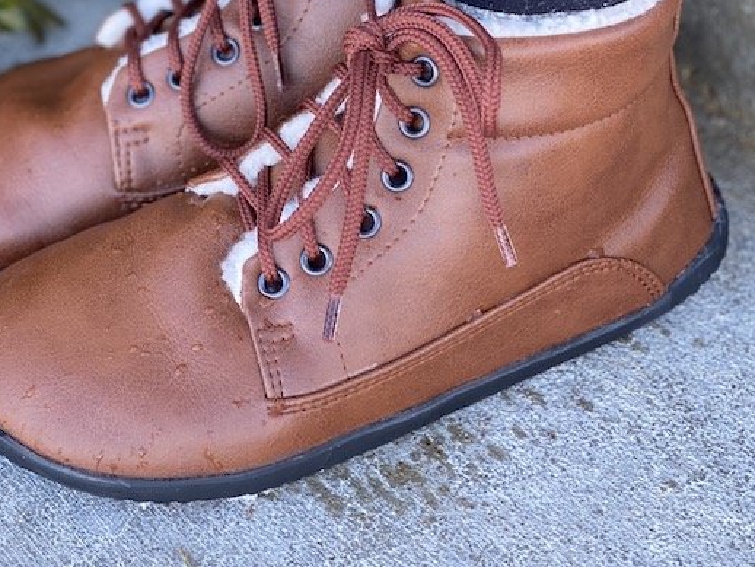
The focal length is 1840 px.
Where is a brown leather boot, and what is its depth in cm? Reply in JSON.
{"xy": [356, 264], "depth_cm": 55.6}
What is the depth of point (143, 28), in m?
0.659
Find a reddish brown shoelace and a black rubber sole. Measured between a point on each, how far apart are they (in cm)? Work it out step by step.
Reddish brown shoelace: pixel (363, 143), depth ≈ 54.4 cm
Black rubber sole: pixel (359, 436), depth ≈ 57.0 cm
Difference across the image ≈ 9.0 cm
Depth difference = 57.0 − 54.4 = 2.6 cm
Total distance = √(difference across the image² + depth difference²) = √(9.0² + 2.6²) = 9.4 cm
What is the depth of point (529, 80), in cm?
53.3
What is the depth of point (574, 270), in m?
0.571
